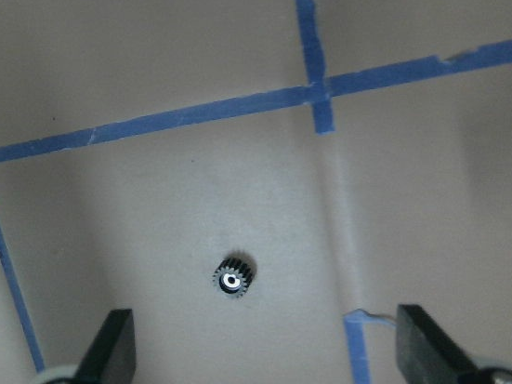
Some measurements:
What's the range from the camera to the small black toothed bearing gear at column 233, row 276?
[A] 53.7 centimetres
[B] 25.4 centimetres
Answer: B
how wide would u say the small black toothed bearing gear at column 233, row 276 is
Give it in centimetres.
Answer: 2.0 centimetres
